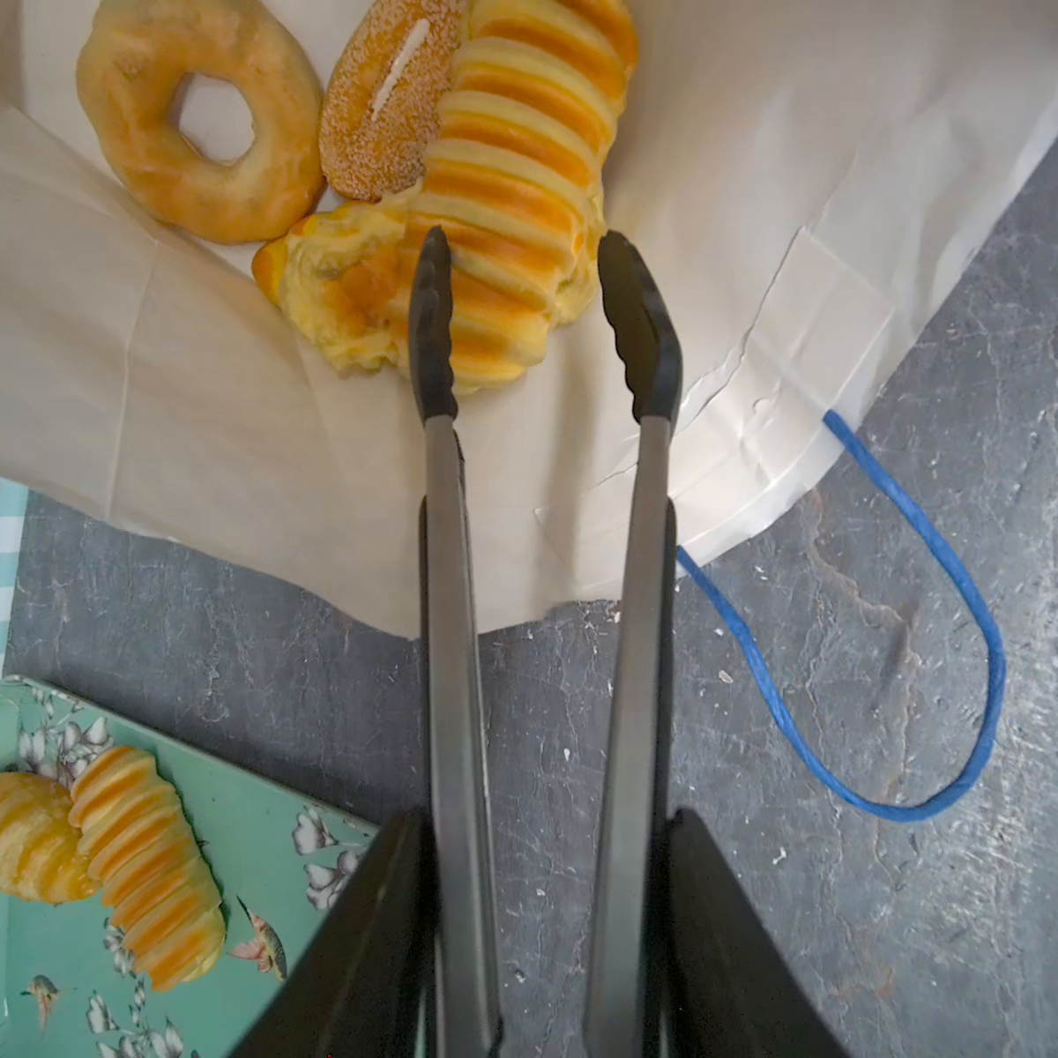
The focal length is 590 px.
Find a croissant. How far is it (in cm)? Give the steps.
Position in the image: (137, 846)
Edge pixels: (99, 756), (196, 978)
Apparent size = √((196 - 99)² + (978 - 756)²) = 242 px
Real size ≈ 14.6 cm
Depth = focal length · real size / apparent size = 590 · 14.6 / 242 = 35.6 cm
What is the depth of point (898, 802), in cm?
24.3
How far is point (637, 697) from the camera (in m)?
0.093
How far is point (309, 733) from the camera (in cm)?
36.7
